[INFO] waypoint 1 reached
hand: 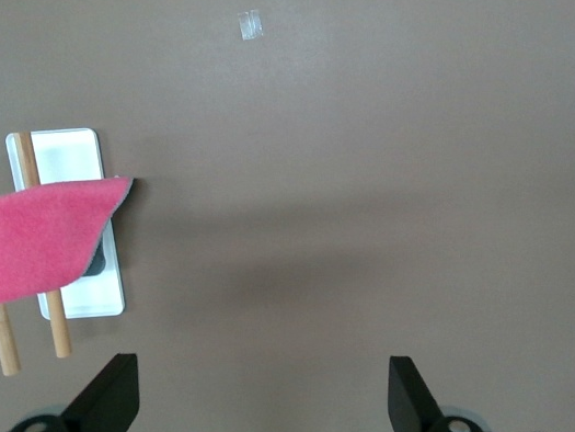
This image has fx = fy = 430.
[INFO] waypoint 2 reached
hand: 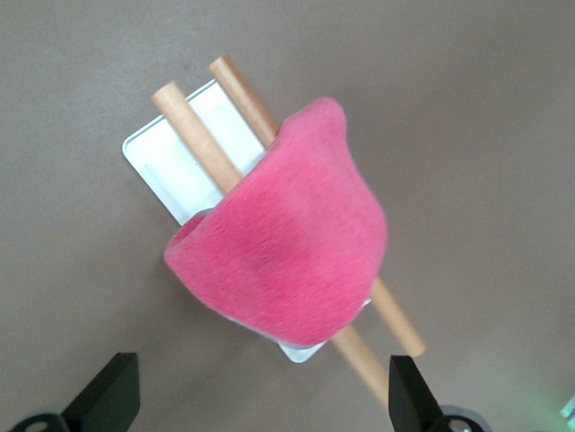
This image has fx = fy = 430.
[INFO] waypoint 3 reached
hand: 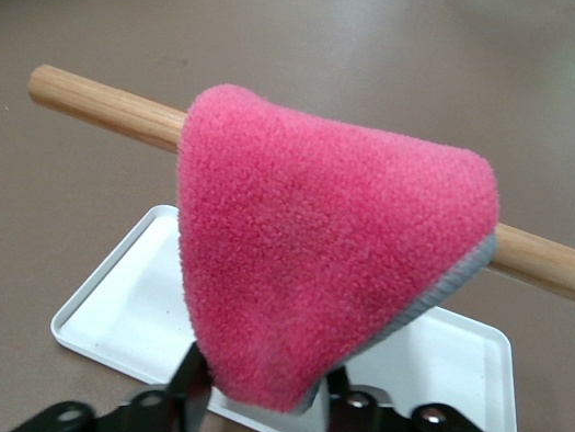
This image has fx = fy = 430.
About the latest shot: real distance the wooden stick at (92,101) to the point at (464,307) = 10 in.
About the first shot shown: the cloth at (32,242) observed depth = 16 in.
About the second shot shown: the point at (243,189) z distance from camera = 9 in.
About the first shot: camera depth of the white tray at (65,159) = 20 in.
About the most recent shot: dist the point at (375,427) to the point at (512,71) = 25 in.
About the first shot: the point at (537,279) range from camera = 22 in.
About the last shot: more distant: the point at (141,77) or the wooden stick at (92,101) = The point at (141,77).
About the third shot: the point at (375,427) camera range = 4 in.
